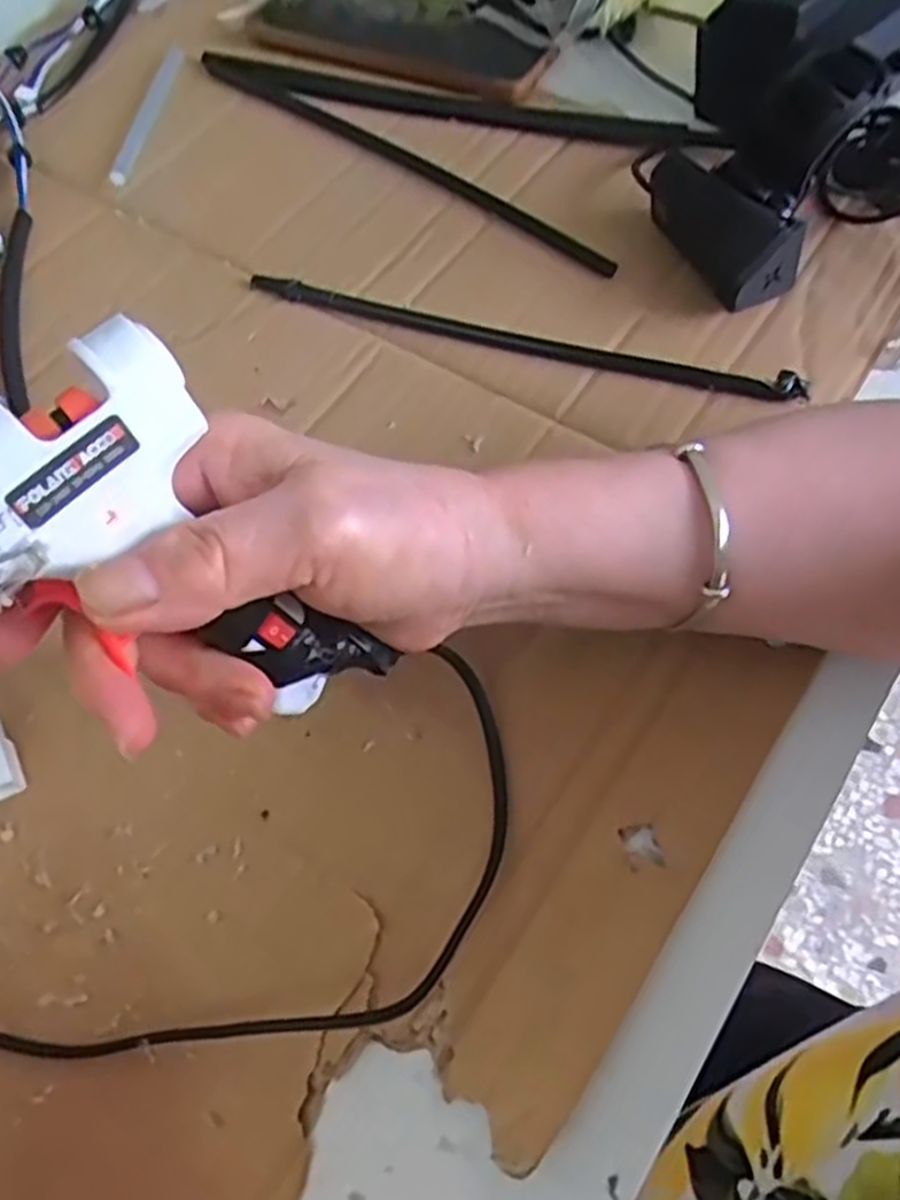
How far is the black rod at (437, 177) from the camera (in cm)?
44.6
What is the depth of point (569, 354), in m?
0.374
